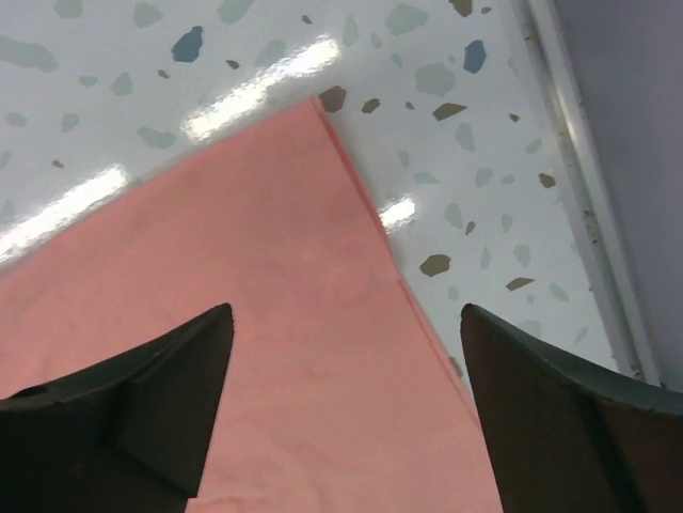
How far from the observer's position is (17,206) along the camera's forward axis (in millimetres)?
218

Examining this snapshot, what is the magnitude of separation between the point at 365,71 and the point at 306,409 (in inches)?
8.46

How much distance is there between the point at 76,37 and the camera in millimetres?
195

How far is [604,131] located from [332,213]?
7.02 inches

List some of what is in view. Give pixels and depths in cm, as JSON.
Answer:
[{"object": "metal rail", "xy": [598, 214], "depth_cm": 28.0}]

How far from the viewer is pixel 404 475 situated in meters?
0.320

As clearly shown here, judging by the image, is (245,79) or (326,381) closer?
(245,79)

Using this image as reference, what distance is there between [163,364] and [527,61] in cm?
23.4

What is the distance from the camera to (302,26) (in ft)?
0.672

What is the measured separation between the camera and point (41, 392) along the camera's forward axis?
71 millimetres

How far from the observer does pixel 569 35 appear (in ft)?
0.785

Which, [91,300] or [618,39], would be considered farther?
[91,300]

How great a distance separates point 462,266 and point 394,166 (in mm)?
77

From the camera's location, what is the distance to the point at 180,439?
0.335 ft

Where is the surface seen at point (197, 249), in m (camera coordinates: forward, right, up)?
(0.238, -0.086, 0.008)

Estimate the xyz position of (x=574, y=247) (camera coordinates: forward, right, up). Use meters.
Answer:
(0.268, 0.144, 0.010)

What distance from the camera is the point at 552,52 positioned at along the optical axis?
0.238 m

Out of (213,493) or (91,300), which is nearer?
(91,300)
